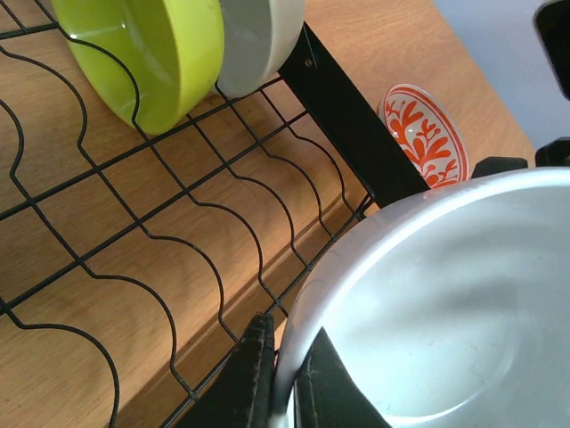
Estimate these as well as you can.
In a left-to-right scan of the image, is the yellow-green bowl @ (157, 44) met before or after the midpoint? before
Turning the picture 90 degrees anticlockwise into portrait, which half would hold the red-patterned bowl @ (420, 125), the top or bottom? top
